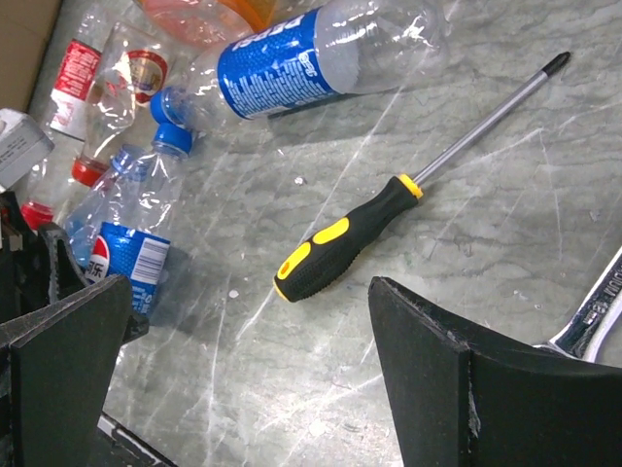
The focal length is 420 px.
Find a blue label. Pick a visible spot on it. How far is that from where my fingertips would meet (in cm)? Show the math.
Where the fingertips would meet: at (249, 284), depth ~ 14.9 cm
Blue label: at (271, 80), depth ~ 26.2 cm
Forward = object depth - fingertip depth = 26.2 - 14.9 = 11.3 cm
Right of the fingertips ~ 0.9 cm
Down from the fingertips ~ -11.3 cm
Straight-line distance = sqrt(forward**2 + right**2 + down**2) = sqrt(11.3**2 + 0.9**2 + (-11.3)**2) = 16.0 cm
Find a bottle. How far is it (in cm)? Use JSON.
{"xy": [357, 46], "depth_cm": 23.6}
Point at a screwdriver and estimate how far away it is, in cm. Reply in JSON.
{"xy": [323, 257], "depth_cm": 24.4}
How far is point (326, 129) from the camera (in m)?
0.292
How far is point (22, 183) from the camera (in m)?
0.529
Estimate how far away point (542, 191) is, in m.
0.212
